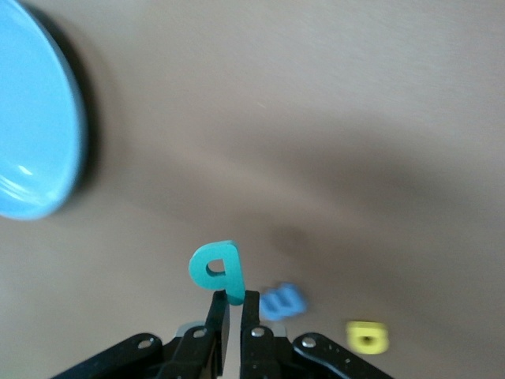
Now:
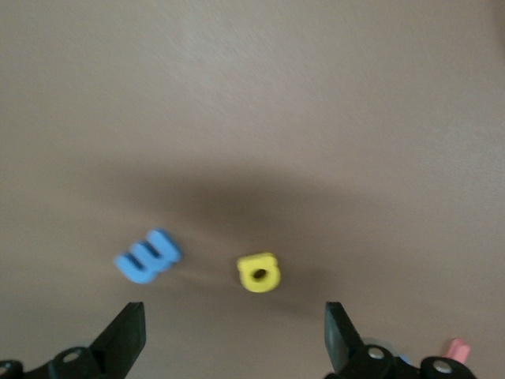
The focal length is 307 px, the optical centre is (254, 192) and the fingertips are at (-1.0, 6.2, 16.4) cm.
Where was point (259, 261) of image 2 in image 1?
[370, 330]
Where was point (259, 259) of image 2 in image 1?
[370, 328]
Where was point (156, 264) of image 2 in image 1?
[286, 310]
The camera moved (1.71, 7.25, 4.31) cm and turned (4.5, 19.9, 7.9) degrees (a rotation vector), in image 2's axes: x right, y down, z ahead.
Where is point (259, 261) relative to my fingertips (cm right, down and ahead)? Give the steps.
In image 1: (370, 330)
Lens distortion: small
Corrected for the turn = (370, 330) rotated by (-4.5, -19.9, -7.9) degrees = (279, 339)
Parallax in y = 339 - 261 = 78 px
Pixels from centre = 339 - 192 = 147 px
Depth = (focal length * move down - pixels from centre * move ahead) / parallax = (307 * 7.25 - 147 * 4.31) / 78 = (2225.75 - 633.57) / 78 = 1592.18 / 78 = 20.4 cm
Right of the camera = (x - centre x) * depth / focal length = (259 - 254) * 20.4 / 307 = 0.3 cm
Down from the camera = (y - centre y) * depth / focal length = (261 - 192) * 20.4 / 307 = 4.6 cm
From the fingertips = (right, down, depth) - fingertips = (0.3, 4.6, 20.4) - (-1.0, 6.2, 16.4) = (1.3, -1.6, 4.0) cm
Would closing now pinch that exact spot? no
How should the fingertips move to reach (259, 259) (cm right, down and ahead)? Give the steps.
In image 1: (370, 328)
Lens distortion: small
Corrected for the turn = (370, 328) rotated by (-4.5, -19.9, -7.9) degrees = (279, 337)
Parallax in y = 337 - 259 = 78 px
Pixels from centre = 337 - 192 = 145 px
Depth = (focal length * move down - pixels from centre * move ahead) / parallax = (307 * 7.25 - 145 * 4.31) / 78 = (2225.75 - 624.95) / 78 = 1600.8 / 78 = 20.5 cm
Right of the camera = (x - centre x) * depth / focal length = (259 - 254) * 20.5 / 307 = 0.3 cm
Down from the camera = (y - centre y) * depth / focal length = (259 - 192) * 20.5 / 307 = 4.5 cm
From the fingertips = (right, down, depth) - fingertips = (0.3, 4.5, 20.5) - (-1.0, 6.2, 16.4) = (1.3, -1.7, 4.1) cm
Would closing now pinch that exact spot? no
